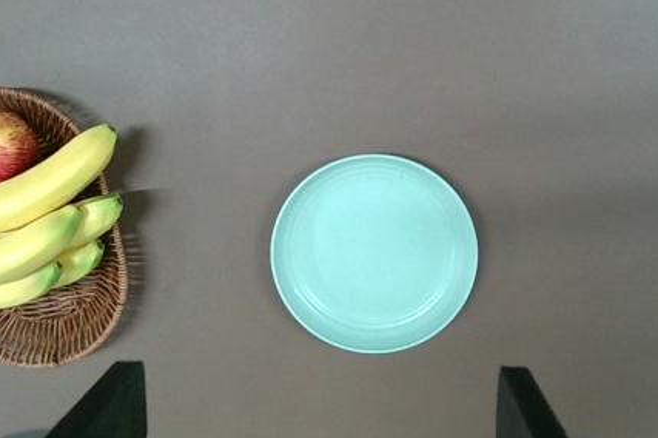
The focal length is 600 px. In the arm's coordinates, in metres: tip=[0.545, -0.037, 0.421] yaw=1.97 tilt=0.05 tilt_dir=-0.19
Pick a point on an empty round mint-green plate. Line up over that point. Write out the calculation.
Empty round mint-green plate: pixel (373, 253)
Spot straight below the gripper: (361, 183)
Error right in the image: about 0.009 m
Error up in the image: about -0.071 m
Image right, in the arm's axes = (cos(yaw), sin(yaw)) = (cos(1.97), sin(1.97)) = (-0.389, 0.921)
Image up, in the arm's axes = (-sin(yaw), cos(yaw)) = (-0.921, -0.389)
Move = error right * image right + error up * image up = 0.009 * (-0.389, 0.921) + (-0.071) * (-0.921, -0.389) = (0.062, 0.036) m
New position = tip + move = (0.545, -0.037) + (0.062, 0.036) = (0.607, -0.001) m
Length of the move = sqrt(0.062^2 + 0.036^2) = 0.072 m
Lined up to begin with (within 0.02 m)? 0.072 >= 0.02, so no
